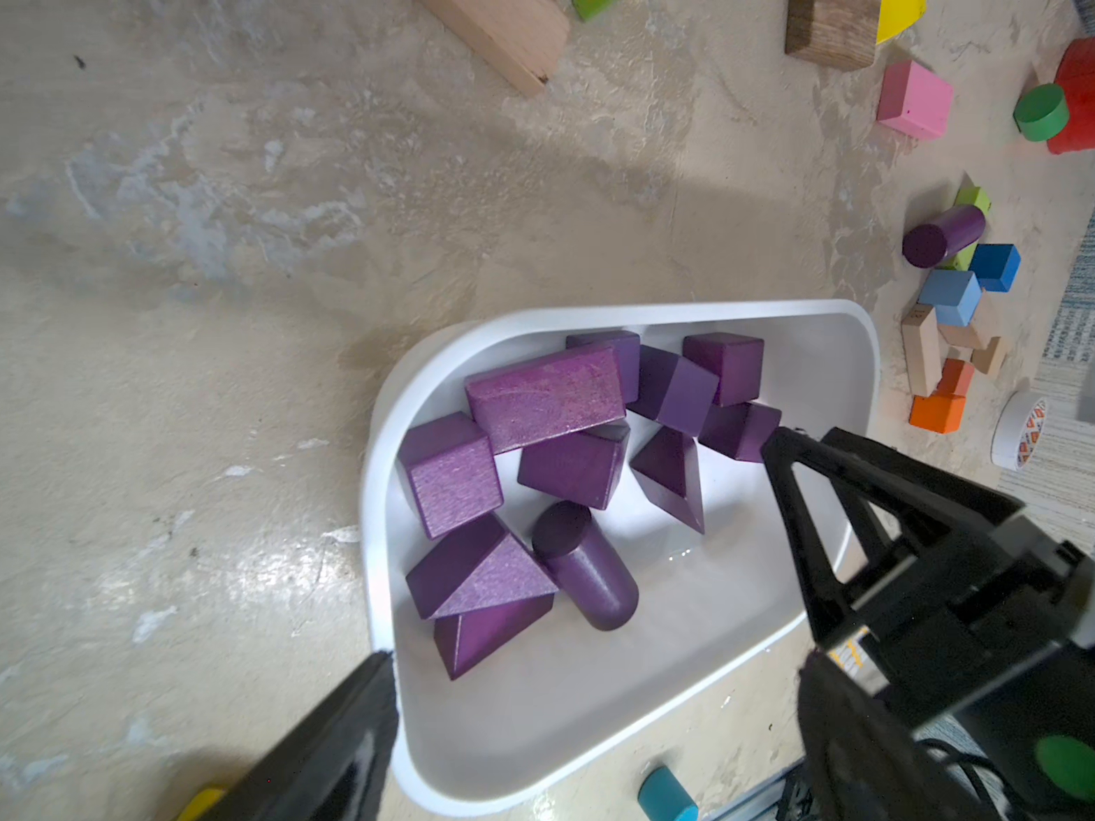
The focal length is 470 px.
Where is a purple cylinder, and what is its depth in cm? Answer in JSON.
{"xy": [583, 563], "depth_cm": 20.3}
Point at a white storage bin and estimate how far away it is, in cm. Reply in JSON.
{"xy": [476, 766], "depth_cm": 16.9}
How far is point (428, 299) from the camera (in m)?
0.17
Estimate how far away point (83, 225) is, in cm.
12.2
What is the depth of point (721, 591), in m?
0.27
